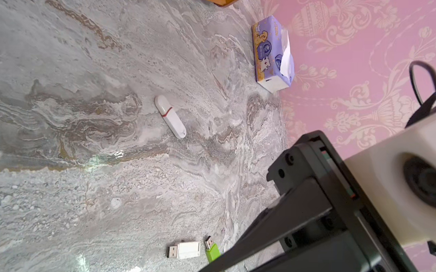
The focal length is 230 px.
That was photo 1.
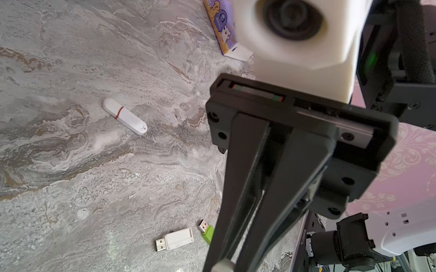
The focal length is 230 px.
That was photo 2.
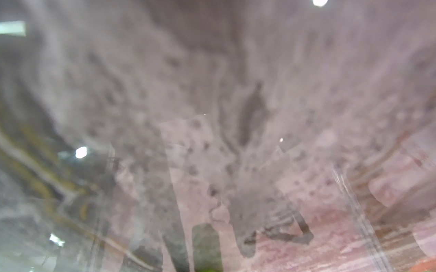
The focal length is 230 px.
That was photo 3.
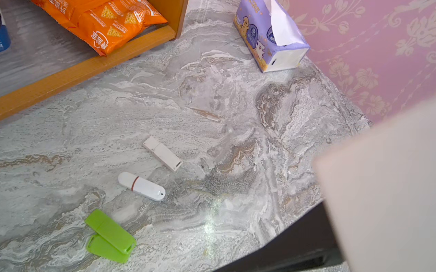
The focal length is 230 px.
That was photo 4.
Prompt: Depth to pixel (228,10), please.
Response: about 52.8 centimetres

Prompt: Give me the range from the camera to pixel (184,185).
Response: about 30.5 centimetres

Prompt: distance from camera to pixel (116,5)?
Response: about 35.2 centimetres

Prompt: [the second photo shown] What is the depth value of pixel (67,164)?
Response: about 23.0 centimetres

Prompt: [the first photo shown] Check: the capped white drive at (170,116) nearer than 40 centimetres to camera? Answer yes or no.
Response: yes

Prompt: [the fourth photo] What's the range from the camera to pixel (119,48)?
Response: about 34.4 centimetres

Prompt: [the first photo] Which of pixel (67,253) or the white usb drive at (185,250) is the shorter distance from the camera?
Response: pixel (67,253)

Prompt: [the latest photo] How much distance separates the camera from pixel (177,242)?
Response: about 26.9 centimetres

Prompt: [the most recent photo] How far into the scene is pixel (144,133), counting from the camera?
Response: about 32.2 centimetres

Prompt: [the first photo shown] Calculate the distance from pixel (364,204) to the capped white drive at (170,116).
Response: about 22.5 centimetres

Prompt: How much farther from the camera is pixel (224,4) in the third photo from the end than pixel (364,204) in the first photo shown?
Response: 39.4 centimetres

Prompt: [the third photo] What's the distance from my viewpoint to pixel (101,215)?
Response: about 4.5 centimetres

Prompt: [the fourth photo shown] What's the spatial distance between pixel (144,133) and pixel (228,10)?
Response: about 34.9 centimetres

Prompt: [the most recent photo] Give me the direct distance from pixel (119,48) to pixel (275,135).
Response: about 27.4 centimetres

